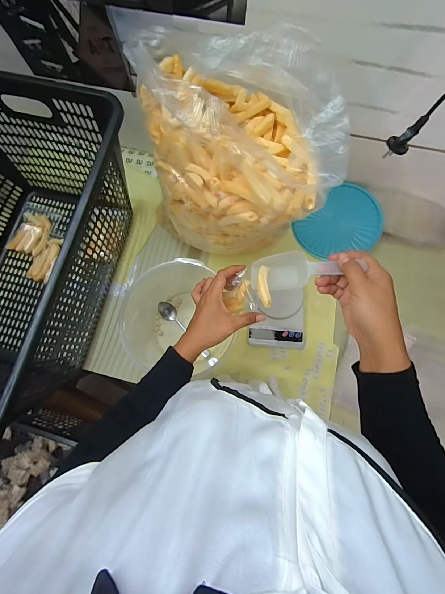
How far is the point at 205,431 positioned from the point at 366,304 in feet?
0.781

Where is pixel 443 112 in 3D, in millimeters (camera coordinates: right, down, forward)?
(391, -331, 487)

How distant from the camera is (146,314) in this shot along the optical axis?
68.5cm

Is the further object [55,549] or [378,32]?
[378,32]

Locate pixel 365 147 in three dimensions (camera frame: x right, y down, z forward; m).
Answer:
(0.337, -0.359, 0.644)

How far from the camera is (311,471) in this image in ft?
0.798

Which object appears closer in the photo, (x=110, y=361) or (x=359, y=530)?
(x=359, y=530)

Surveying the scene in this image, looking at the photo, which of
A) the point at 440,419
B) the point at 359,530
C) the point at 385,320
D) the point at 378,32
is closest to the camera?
the point at 359,530

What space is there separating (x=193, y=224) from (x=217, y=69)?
0.713 feet

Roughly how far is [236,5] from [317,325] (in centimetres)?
61.9

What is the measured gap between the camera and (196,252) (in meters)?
0.700

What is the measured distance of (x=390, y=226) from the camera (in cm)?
68.1

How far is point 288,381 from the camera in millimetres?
658

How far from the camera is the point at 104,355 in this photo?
26.03 inches

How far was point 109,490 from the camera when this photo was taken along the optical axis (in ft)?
0.746

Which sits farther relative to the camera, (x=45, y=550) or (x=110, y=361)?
(x=110, y=361)

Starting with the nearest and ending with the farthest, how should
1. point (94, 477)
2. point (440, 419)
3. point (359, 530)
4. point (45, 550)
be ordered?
point (45, 550) → point (359, 530) → point (94, 477) → point (440, 419)

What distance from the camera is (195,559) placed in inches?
6.94

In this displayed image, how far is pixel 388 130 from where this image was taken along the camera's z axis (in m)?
0.529

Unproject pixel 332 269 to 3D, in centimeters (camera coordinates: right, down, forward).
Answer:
(15.1, -4.2, 38.5)

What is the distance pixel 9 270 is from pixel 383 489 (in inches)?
34.65

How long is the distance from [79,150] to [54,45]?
0.637ft
